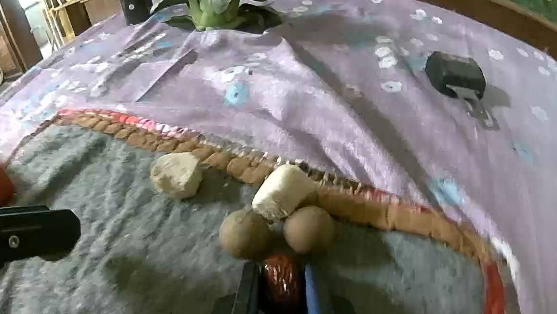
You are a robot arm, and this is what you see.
Q1. In the real world, how long is the wrinkled date?
A1. 2.2 centimeters.

Q2. Give me the depth of the wrinkled date.
A2. 11.2 centimeters.

